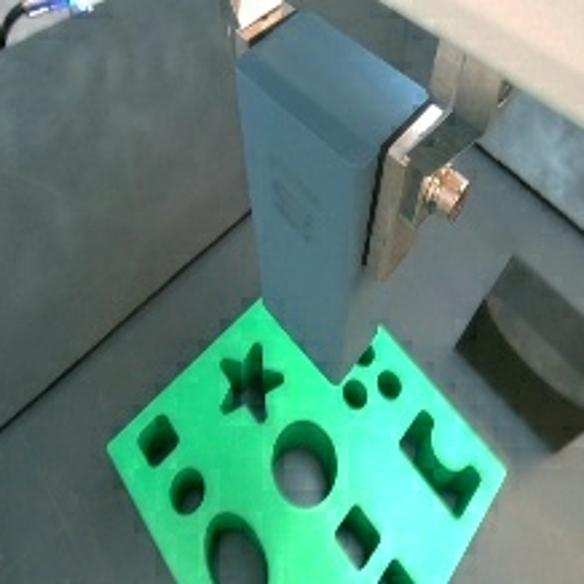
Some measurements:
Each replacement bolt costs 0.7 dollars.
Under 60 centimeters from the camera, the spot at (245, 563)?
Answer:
yes
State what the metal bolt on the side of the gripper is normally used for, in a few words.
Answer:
Fastening parts together
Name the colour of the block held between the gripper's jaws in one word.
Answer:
Blue
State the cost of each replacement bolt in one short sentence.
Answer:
Each replacement bolt costs 0.7 dollars.
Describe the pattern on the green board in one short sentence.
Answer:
It has cut-out holes in various shapes, including a star, circles and squares.
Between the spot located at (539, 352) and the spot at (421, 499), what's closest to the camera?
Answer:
the spot at (421, 499)
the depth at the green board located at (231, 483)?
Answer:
approx. 32.2 centimeters
